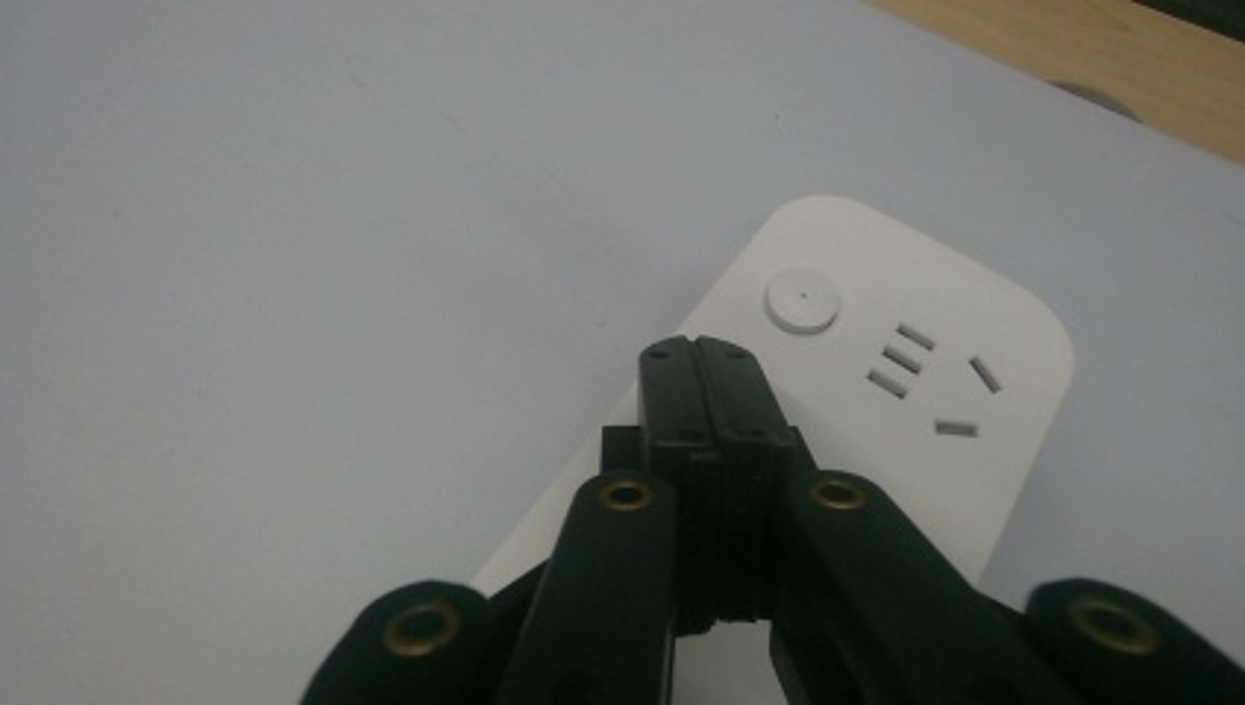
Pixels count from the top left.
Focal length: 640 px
### From this photo, how wide is the round button?
1.5 centimetres

